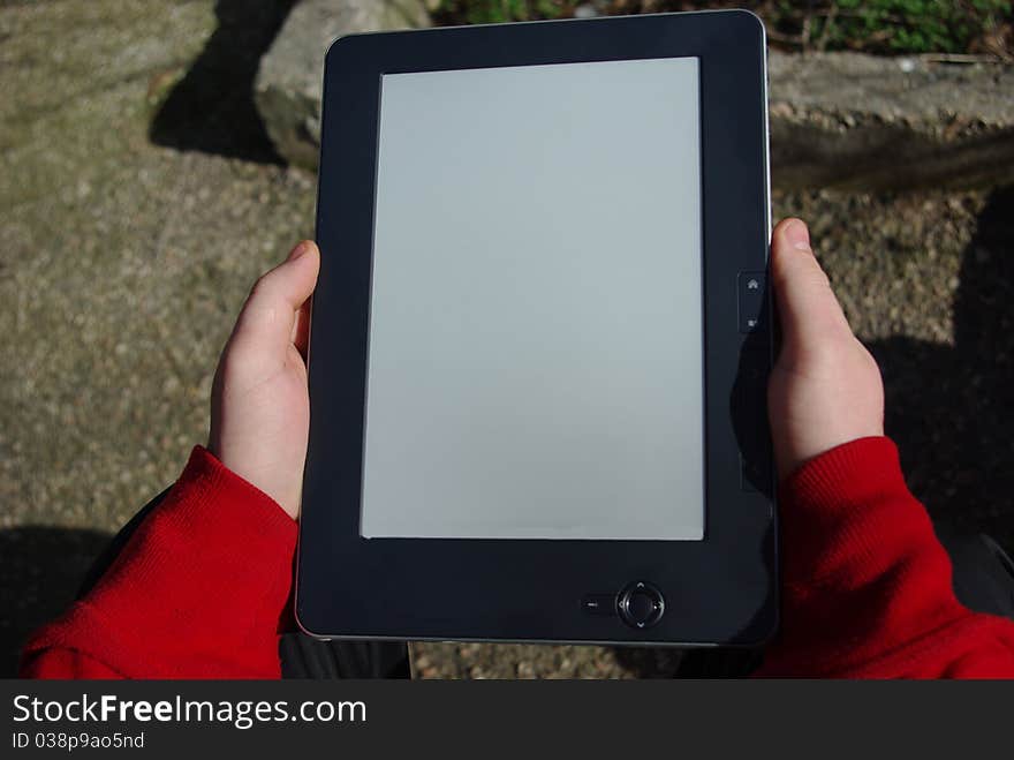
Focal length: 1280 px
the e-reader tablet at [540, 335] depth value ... 21 inches
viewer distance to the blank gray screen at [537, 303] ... 21 inches
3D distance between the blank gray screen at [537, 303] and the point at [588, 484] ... 3 inches
